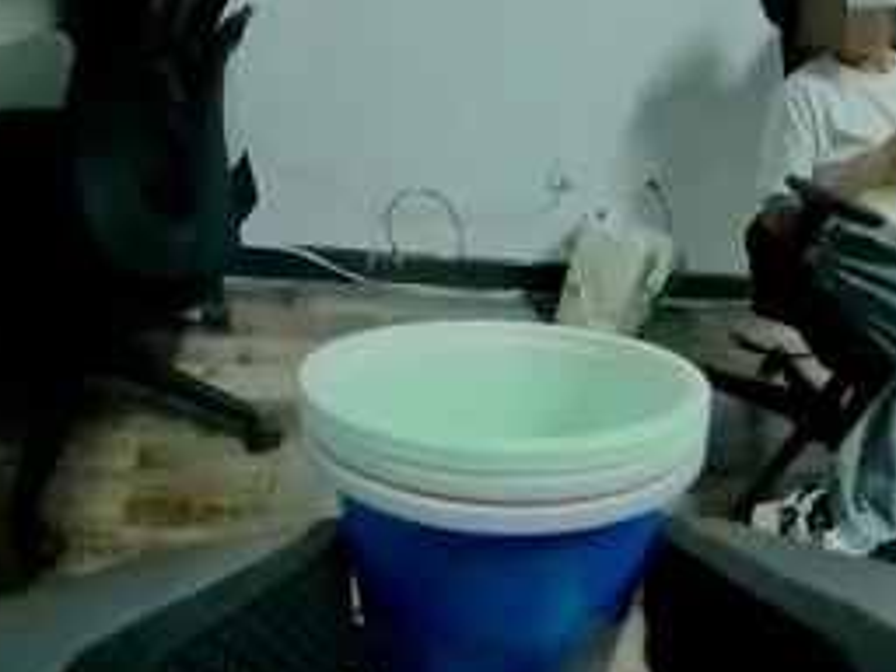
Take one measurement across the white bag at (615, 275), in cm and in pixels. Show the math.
True size ≈ 22.5 cm
Opposite edges: (572, 265), (664, 287)
Size in pixels = √((664 − 572)² + (287 − 265)²) = 95 px
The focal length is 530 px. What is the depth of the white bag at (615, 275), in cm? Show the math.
Depth = focal length × true size / size in pixels = 530 × 22.5 / 95 = 125.5 cm
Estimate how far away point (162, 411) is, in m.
0.86
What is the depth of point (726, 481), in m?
1.04
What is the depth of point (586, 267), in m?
1.26
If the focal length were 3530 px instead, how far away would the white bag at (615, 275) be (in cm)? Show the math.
Depth = focal length × true size / size in pixels = 3530 × 22.5 / 95 = 836.1 cm
